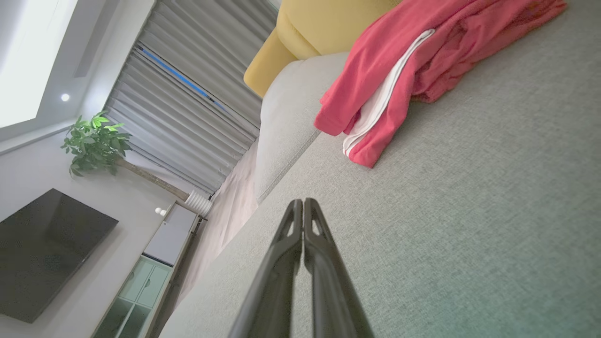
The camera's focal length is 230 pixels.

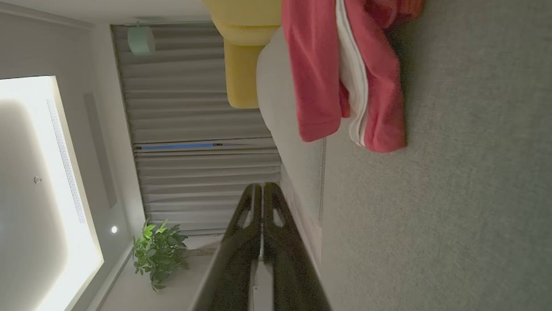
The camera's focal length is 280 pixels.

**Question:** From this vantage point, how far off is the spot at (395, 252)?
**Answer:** Around 21 cm.

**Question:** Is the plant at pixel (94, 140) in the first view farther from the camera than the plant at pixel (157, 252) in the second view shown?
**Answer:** No.

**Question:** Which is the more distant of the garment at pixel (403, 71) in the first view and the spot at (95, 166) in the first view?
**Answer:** The spot at (95, 166) in the first view.

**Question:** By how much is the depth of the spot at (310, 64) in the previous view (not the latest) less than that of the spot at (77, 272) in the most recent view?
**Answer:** 185 cm.

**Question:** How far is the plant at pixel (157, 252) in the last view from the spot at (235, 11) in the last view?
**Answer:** Around 303 cm.

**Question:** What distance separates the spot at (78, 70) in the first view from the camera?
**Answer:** Around 281 cm.

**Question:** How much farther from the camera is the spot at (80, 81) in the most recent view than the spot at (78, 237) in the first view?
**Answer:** 94 cm.

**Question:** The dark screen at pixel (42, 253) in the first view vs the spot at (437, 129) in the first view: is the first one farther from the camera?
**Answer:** Yes.

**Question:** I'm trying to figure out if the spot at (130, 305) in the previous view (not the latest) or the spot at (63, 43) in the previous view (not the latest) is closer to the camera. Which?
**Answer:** The spot at (130, 305) in the previous view (not the latest).

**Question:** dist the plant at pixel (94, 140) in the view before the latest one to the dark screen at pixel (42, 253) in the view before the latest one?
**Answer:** Around 145 cm.

